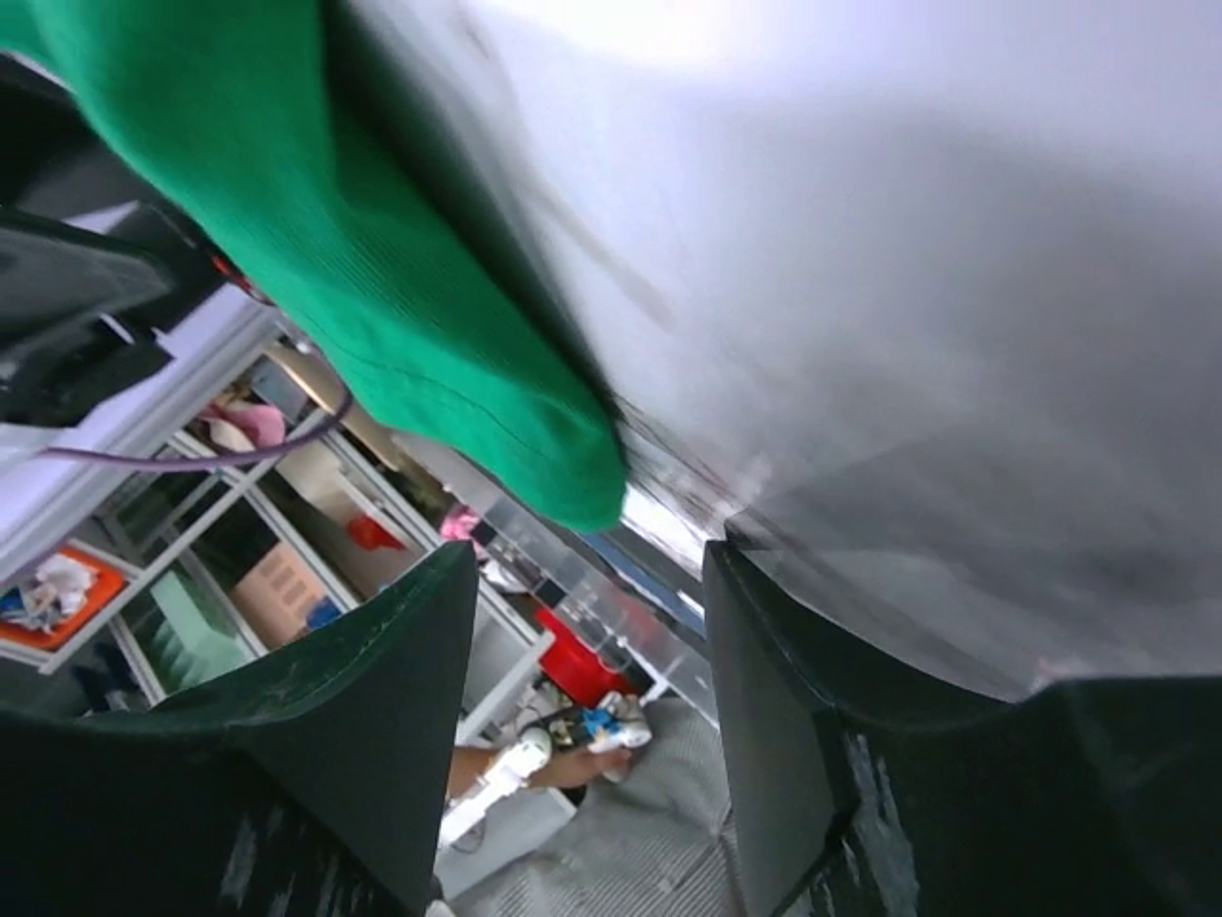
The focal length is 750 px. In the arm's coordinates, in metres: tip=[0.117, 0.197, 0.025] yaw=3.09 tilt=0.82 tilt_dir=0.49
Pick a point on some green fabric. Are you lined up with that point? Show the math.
Green fabric: at (337, 243)
Spot straight below the gripper: (654, 486)
Offset right in the image ≈ -0.042 m
Offset up in the image ≈ 0.065 m
Image right, in the arm's axes = (cos(yaw), sin(yaw)) = (cos(3.09), sin(3.09)) = (-0.999, 0.052)
Image up, in the arm's axes = (-sin(yaw), cos(yaw)) = (-0.052, -0.999)
Move = offset right * image right + offset up * image up = -0.042 * (-0.999, 0.052) + 0.065 * (-0.052, -0.999) = (0.039, -0.067) m
Goal = tip + move = (0.117, 0.197) + (0.039, -0.067) = (0.156, 0.130) m
Distance to move = sqrt(0.039^2 + (-0.067)^2) = 0.078 m
Lined up (within 0.02 m)? 0.078 >= 0.02, so no
